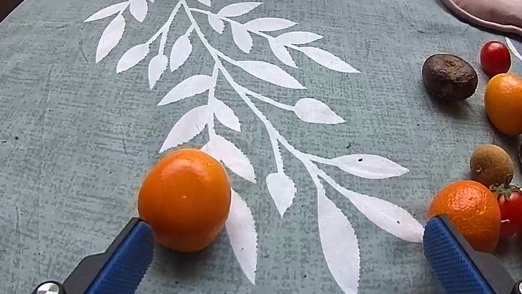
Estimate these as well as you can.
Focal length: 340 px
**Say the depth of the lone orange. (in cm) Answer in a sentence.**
The estimated depth of the lone orange from the camera is 11.7 cm.

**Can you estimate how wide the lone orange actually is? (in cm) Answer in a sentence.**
The real-world width of the lone orange is close to 3.6 cm.

